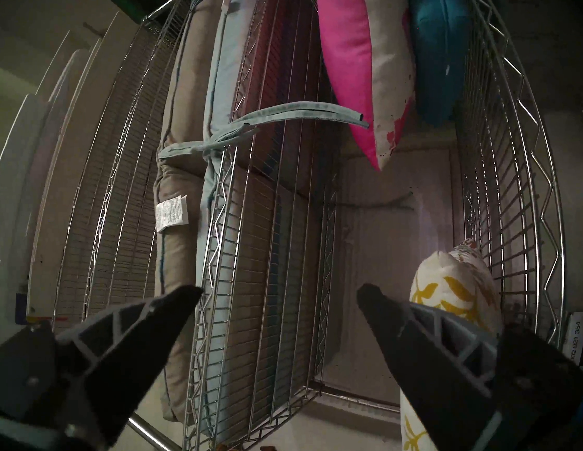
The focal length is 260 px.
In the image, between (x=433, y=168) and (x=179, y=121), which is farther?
(x=433, y=168)

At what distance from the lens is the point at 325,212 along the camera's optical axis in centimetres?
73.6

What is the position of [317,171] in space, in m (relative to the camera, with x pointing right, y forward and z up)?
(0.071, 0.692, 0.146)

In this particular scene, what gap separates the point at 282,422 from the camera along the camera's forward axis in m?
0.492

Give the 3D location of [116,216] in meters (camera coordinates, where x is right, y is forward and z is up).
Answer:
(-0.475, 0.640, 0.024)

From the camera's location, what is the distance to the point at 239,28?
1.483 feet

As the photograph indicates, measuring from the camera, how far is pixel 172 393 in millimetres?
401

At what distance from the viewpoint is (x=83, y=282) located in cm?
67.4

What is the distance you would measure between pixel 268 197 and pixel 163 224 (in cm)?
19.4

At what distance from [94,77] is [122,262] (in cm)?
61.0

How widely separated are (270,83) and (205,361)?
1.625ft

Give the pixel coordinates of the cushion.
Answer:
(452, 295)

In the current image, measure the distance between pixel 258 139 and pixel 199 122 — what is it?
0.147 metres

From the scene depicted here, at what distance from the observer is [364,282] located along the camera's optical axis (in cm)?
82.0

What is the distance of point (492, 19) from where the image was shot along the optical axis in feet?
0.800

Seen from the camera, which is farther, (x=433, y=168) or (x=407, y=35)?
(x=433, y=168)

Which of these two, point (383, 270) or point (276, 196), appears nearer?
point (276, 196)

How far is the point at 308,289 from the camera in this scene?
633 millimetres
